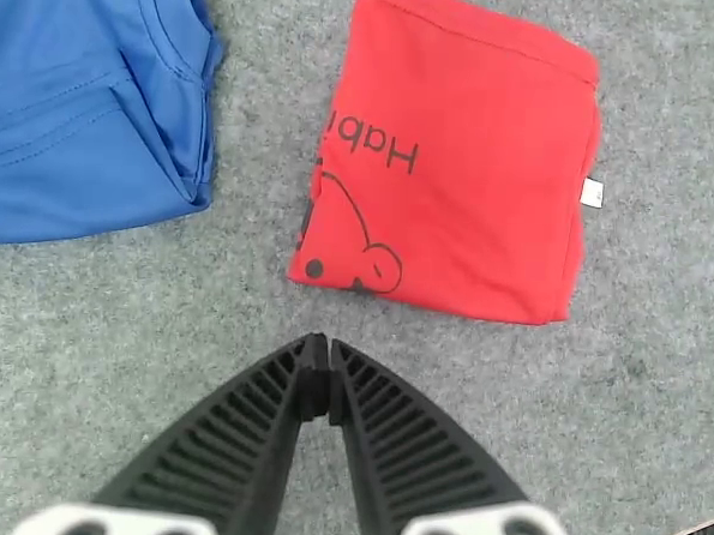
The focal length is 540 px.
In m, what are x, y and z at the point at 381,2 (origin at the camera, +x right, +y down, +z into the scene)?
(0.012, -0.134, 0.273)

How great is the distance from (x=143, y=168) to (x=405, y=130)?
0.13 meters

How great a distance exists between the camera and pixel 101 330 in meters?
0.27

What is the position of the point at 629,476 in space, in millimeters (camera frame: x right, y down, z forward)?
(162, 124, 321)

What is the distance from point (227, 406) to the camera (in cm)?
10.4

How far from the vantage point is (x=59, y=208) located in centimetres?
25.5

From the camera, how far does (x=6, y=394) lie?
25.9 cm

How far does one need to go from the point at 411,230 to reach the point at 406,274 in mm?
23

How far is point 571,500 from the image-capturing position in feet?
1.03

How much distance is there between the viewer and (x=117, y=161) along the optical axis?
10.19 inches

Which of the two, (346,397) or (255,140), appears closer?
(346,397)

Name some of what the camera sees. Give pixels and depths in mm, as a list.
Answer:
- red shirt [456,152]: 293 mm

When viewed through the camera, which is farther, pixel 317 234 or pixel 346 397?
pixel 317 234

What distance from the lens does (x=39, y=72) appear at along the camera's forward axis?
0.26 m

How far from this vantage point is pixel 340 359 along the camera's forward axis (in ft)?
0.41

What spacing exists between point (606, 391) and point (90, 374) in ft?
0.93

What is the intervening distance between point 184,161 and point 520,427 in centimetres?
23.3

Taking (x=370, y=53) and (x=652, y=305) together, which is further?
(x=652, y=305)
